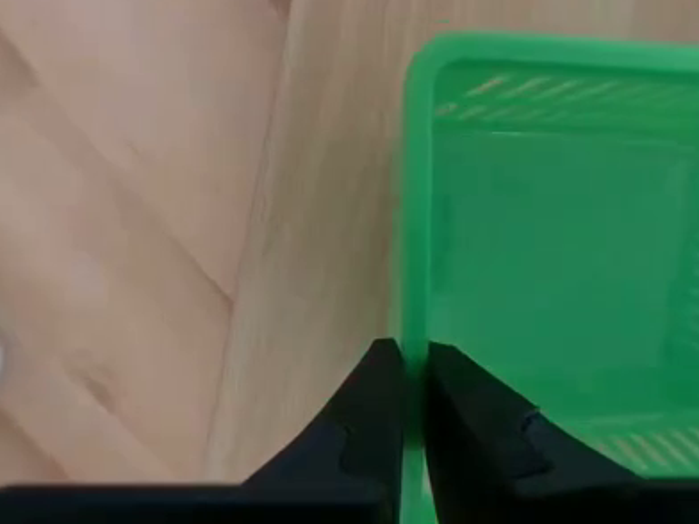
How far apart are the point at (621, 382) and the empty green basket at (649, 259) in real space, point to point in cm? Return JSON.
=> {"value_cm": 4.4}
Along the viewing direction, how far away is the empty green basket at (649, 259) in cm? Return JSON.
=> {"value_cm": 19.8}
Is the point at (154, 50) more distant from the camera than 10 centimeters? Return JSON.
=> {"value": true}
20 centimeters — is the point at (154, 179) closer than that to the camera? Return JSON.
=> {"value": false}
